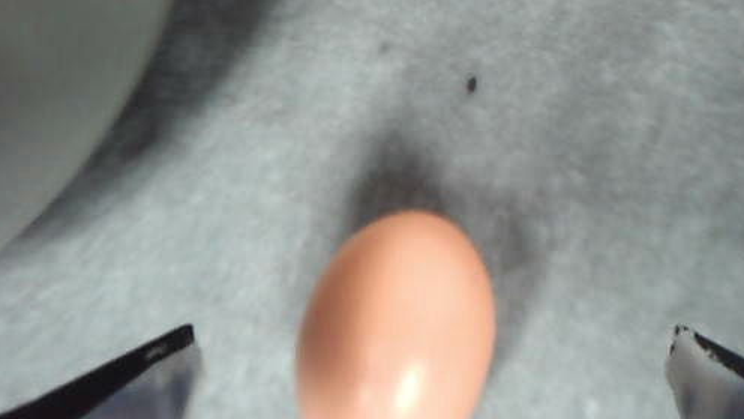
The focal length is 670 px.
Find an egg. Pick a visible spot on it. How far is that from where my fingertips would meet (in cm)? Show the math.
Where the fingertips would meet: at (437, 343), depth ≈ 13.4 cm
Egg: at (398, 341), depth ≈ 13.9 cm
Forward = object depth - fingertip depth = 13.9 - 13.4 = 0.5 cm
Right of the fingertips ≈ -0.8 cm
Down from the fingertips ≈ 0.1 cm
Straight-line distance = √(forward² + right² + down²) = √(0.5² + (-0.8)² + 0.1²) = 0.9 cm
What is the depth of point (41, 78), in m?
0.136
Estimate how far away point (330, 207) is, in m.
0.176
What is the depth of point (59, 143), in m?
0.139
